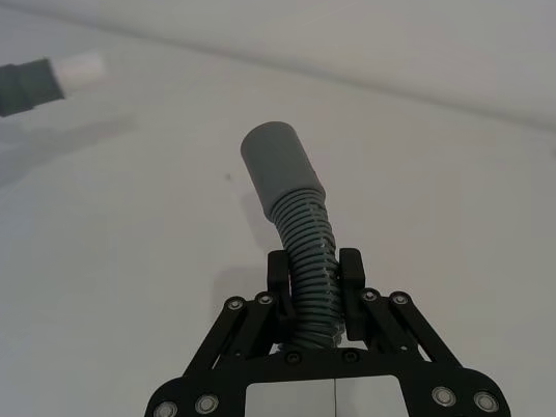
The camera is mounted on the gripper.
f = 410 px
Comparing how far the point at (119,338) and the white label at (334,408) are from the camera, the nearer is the white label at (334,408).
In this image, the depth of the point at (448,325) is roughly 21 cm.
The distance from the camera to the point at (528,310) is 21 cm.
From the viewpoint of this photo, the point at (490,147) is 28 cm away.
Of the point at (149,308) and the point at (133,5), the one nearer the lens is the point at (149,308).
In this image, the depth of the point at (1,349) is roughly 21 cm.
